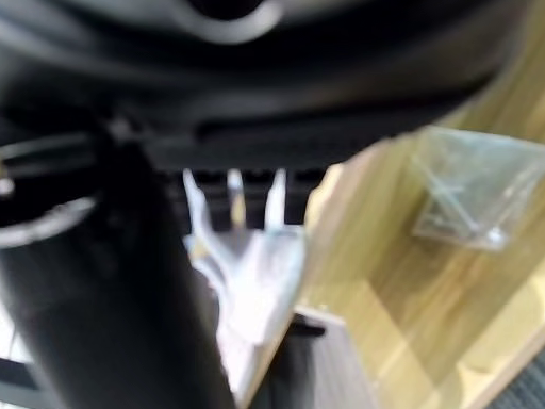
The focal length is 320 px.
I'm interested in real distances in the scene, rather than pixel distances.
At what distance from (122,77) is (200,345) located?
0.05 meters

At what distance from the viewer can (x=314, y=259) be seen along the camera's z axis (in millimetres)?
188

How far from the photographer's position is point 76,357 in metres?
0.05

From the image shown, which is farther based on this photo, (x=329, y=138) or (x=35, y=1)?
(x=329, y=138)

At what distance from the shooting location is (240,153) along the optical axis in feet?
0.21

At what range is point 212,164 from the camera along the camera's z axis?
0.215 ft

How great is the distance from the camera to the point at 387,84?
0.05 m

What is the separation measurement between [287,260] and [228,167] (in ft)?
0.40

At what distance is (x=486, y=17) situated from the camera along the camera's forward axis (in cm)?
5.0

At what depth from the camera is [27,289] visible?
47 mm

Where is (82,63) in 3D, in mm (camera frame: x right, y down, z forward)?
(-25, -19, 43)

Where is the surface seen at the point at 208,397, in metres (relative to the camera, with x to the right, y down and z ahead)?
(-0.014, 0.043, 0.068)

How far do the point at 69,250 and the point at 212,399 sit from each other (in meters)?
0.05

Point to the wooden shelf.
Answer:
(424,315)

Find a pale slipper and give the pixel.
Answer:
(261, 273)

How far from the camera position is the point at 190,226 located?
5.72 inches

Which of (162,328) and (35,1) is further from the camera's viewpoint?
(162,328)

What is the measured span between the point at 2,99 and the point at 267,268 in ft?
0.50
